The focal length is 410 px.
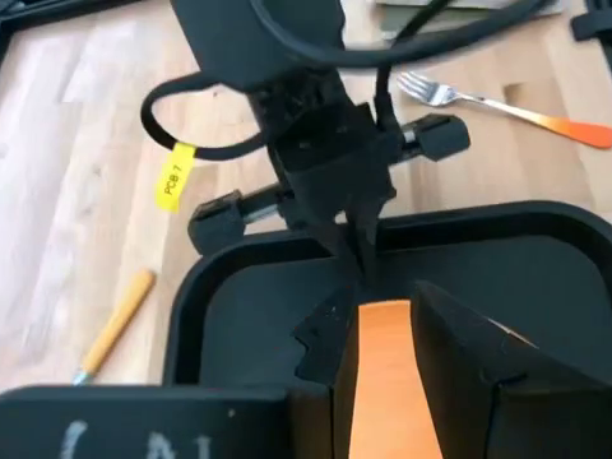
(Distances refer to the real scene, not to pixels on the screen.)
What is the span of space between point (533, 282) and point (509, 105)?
16.6 cm

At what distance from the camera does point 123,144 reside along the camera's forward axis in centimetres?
48.0

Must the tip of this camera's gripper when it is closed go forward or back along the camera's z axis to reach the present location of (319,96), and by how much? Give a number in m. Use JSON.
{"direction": "forward", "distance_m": 0.106}

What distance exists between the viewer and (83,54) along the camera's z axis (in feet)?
1.874

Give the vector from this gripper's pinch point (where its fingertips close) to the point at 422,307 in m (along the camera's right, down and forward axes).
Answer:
(0.005, -0.003, -0.018)

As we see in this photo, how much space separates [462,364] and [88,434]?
0.179 feet

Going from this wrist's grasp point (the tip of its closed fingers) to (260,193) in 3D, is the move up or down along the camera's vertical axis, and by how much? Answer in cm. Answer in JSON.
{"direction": "up", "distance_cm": 4.3}

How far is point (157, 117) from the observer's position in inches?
18.95

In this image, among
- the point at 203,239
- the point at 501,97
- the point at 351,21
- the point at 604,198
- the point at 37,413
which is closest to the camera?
the point at 37,413

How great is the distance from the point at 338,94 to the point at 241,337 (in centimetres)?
21.5

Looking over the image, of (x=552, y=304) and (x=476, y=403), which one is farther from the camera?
(x=552, y=304)

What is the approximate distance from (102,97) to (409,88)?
36.9 cm

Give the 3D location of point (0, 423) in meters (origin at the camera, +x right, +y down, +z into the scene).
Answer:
(-0.026, 0.017, 0.038)

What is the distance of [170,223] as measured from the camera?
415mm

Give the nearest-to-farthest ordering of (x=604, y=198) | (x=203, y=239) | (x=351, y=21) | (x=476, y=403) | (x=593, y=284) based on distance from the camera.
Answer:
1. (x=476, y=403)
2. (x=203, y=239)
3. (x=593, y=284)
4. (x=604, y=198)
5. (x=351, y=21)

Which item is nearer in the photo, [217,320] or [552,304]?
[552,304]

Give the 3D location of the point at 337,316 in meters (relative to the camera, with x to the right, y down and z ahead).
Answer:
(0.006, 0.017, 0.082)

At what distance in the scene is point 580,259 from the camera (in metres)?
0.284

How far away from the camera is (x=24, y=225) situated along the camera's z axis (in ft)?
1.551

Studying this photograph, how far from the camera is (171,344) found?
1.107 ft

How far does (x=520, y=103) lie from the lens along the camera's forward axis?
35.2cm

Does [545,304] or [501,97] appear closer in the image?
[545,304]

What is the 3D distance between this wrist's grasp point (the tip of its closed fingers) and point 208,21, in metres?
0.121

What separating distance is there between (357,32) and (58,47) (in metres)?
0.418

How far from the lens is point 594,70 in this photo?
343mm

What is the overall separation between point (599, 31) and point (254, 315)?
40.2 cm

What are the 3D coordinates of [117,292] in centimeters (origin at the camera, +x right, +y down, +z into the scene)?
(-17.3, 5.9, 40.0)
